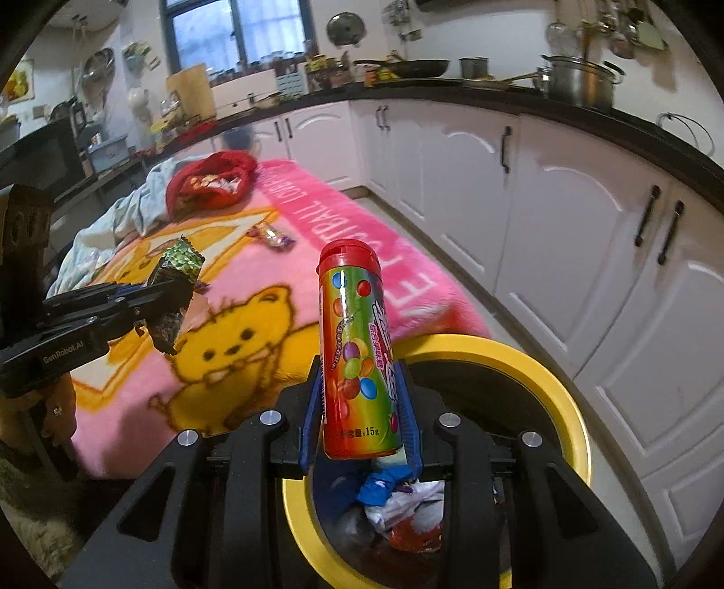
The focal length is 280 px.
- distance the yellow bin at <561, 390> to the candy tube at <355, 349>: 233 mm.
- the surface at <508, 262> camera distance: 737 mm.
- the surface at <590, 350> depth (from camera): 498 mm.
- real distance the surface at <540, 292> to the surface at <499, 371>: 527 mm.
- farther target (the candy tube at <355, 349>, the yellow bin at <561, 390>): The yellow bin.
- the surface at <258, 281> camera depth: 315 mm.
- the surface at <338, 138> observed depth: 1482 mm.
